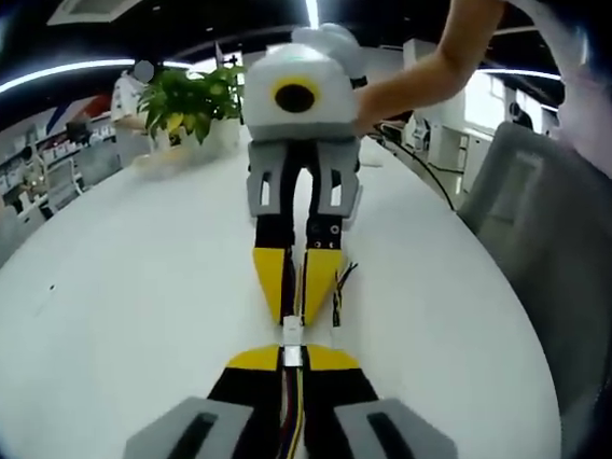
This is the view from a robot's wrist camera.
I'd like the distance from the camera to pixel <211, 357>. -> roughly 13.2 cm
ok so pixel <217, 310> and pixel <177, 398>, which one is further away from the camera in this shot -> pixel <217, 310>
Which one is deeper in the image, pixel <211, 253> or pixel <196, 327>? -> pixel <211, 253>
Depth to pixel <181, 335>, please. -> roughly 14.6 cm
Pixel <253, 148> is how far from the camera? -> roughly 16.7 cm
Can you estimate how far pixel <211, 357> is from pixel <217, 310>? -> roughly 4.4 cm
